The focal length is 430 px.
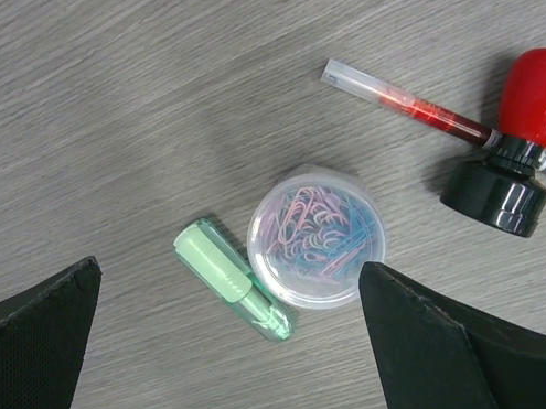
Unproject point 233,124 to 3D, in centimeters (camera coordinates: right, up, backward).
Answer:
(-2.1, 4.3, -23.0)

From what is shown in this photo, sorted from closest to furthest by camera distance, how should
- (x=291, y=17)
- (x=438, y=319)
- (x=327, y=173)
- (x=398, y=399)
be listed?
(x=438, y=319) < (x=398, y=399) < (x=327, y=173) < (x=291, y=17)

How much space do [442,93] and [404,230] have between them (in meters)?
0.071

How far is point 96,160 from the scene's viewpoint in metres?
0.243

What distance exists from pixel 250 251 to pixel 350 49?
0.362 ft

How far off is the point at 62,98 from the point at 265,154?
0.391 feet

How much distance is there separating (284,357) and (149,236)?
4.27 inches

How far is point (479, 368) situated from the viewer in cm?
8.0

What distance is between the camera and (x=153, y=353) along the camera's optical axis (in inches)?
10.64

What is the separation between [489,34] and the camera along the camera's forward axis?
0.207 metres

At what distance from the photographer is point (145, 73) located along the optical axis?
22.8cm

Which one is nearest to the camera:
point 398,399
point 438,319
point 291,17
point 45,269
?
point 438,319

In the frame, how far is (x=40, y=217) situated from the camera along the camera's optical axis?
25.6cm

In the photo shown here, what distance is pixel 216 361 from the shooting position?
10.47 inches

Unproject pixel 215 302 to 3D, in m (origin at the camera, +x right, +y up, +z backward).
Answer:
(-0.034, -0.059, -0.256)

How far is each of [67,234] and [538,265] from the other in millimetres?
264

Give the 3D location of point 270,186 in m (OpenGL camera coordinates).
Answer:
(-0.002, 0.009, -0.236)

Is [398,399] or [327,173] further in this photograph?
[327,173]

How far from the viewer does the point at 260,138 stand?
23.0 cm

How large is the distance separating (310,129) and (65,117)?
0.138m

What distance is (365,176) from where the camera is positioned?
230mm

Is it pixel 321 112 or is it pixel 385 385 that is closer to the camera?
pixel 385 385
